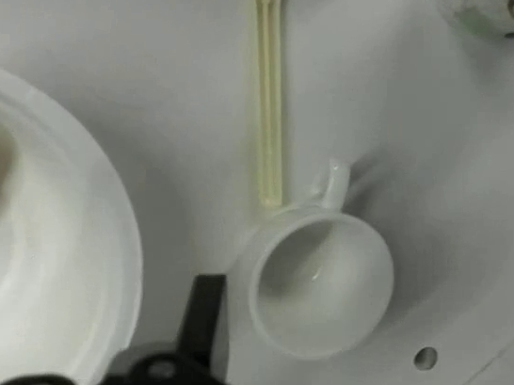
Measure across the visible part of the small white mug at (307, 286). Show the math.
Real size ≈ 6.2 cm
Edge pixels: (258, 331), (372, 229)
Size in pixels = sqrt((372 - 258)^2 + (331 - 229)^2) = 153 px
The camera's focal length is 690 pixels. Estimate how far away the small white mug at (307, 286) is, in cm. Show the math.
Depth = focal length * real size / size in pixels = 690 * 6.2 / 153 = 28.0 cm
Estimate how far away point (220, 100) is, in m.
0.289
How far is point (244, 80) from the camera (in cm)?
29.1
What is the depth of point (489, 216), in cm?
35.2
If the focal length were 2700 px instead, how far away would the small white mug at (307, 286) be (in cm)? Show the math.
Depth = focal length * real size / size in pixels = 2700 * 6.2 / 153 = 109.4 cm
